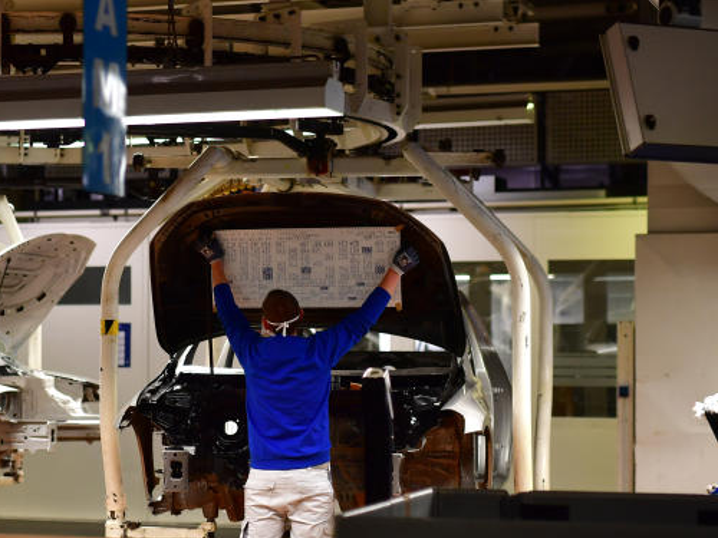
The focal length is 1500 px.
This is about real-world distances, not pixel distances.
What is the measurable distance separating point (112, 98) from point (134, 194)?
27.1 feet

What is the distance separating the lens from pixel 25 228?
47.9 ft

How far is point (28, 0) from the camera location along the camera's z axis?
930 cm

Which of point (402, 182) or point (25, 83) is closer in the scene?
point (25, 83)

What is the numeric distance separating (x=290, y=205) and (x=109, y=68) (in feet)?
12.3

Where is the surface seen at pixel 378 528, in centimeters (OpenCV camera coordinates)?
(4, 49, 286)

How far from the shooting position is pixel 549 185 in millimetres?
13338

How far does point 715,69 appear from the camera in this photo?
237 inches

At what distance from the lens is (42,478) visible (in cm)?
1429

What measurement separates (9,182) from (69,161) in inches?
50.6

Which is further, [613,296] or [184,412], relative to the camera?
[613,296]

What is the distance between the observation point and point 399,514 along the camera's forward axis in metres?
3.40

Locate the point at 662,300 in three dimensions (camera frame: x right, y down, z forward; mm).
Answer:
(2278, 238, 11398)

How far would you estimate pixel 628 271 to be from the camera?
43.2ft

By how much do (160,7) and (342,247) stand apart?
2262 mm

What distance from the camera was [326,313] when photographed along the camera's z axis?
808 cm

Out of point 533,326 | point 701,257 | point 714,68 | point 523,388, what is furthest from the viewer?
point 533,326

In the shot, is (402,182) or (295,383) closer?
(295,383)

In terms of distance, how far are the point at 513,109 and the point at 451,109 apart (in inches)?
26.8

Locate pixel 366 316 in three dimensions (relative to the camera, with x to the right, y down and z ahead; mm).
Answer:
(38, 235, 7444)

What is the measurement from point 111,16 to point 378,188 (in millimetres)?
7675

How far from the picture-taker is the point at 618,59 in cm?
582

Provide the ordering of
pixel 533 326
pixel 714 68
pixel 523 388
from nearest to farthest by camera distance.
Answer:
pixel 714 68 → pixel 523 388 → pixel 533 326
